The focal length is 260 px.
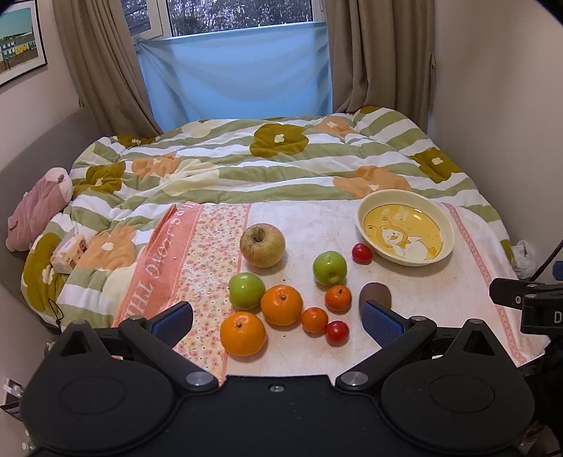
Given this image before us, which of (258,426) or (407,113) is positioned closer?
(258,426)

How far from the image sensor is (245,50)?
1.227m

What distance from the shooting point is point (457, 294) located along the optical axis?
1.178 feet

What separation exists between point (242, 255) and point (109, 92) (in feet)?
4.975

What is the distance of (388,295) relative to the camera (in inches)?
13.68

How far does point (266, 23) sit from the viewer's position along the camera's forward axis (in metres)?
1.121

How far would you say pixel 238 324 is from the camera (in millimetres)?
317

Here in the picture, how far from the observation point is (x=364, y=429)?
43 millimetres

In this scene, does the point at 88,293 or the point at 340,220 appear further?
the point at 88,293

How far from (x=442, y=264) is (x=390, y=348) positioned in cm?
42.1

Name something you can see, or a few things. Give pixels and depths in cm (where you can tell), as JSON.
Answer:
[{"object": "flowered quilt", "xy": [267, 165], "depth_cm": 98.2}, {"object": "pale cloth", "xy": [415, 302], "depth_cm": 36.3}, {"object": "tissue pack", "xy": [69, 249], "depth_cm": 67.3}, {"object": "big russet apple", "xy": [262, 245], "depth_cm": 40.2}, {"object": "pink pillow", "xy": [39, 211]}, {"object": "empty yellow plate", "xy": [405, 230], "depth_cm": 46.3}]

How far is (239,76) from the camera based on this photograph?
1337 millimetres

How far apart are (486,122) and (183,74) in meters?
1.686

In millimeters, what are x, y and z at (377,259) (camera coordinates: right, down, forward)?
(173, 27, 429)

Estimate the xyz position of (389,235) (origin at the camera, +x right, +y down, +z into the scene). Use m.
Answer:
(0.210, -0.016, 0.458)

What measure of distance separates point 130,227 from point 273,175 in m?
0.572

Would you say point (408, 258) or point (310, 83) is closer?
point (408, 258)

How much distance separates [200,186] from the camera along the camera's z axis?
958 millimetres
